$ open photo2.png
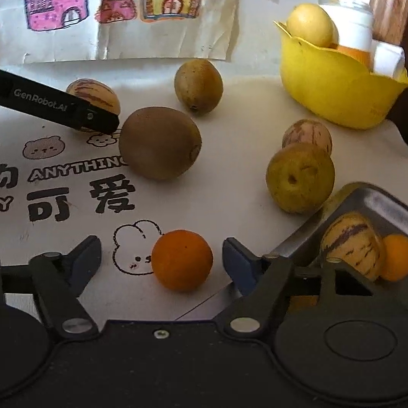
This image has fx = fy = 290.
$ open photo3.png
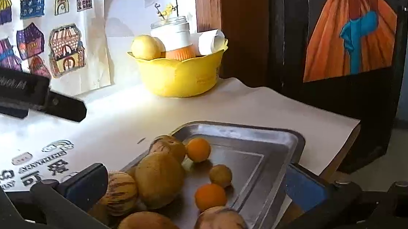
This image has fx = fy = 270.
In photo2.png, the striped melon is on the right.
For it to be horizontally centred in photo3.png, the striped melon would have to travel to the right.
